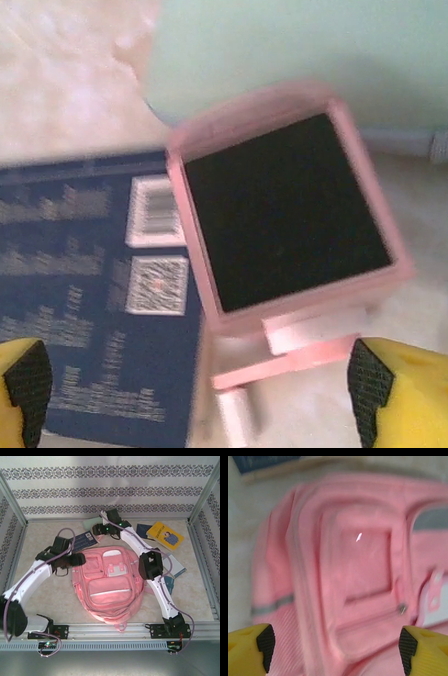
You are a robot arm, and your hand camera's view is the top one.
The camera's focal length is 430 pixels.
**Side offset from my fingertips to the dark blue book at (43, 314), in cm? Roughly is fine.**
7 cm left

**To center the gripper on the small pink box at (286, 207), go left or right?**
right

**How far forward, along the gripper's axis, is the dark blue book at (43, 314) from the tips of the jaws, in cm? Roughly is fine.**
9 cm

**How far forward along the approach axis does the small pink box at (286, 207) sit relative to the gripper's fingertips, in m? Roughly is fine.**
0.03 m

